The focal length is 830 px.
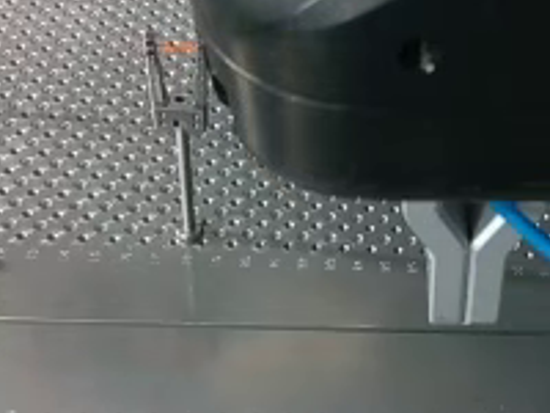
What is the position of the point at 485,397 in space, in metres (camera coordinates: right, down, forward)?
(0.135, 0.124, 0.524)

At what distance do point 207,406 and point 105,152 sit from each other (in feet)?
0.758

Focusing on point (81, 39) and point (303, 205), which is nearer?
point (303, 205)

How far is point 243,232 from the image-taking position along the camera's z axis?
2.005 feet

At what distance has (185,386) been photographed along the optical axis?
525 millimetres

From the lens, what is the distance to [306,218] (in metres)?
0.623

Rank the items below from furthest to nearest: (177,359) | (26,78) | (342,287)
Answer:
(26,78), (342,287), (177,359)

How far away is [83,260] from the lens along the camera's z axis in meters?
0.589

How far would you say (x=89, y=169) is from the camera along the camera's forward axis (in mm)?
646

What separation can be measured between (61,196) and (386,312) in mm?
246

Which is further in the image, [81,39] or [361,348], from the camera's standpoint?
[81,39]

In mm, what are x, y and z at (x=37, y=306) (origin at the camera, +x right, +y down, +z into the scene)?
(-150, 65, 562)

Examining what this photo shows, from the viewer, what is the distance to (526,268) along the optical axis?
59.8cm

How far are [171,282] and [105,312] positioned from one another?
47 millimetres

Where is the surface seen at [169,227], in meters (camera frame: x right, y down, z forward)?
(-0.074, 0.015, 0.612)

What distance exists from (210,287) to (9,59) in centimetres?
28.4

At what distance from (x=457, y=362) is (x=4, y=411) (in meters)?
0.279

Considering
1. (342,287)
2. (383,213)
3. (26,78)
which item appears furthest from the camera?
(26,78)

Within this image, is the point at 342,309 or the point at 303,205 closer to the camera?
the point at 342,309

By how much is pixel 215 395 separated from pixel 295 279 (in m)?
0.104

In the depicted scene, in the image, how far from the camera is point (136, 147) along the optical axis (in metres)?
0.664

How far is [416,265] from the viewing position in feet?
1.958

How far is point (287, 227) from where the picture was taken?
0.617 m
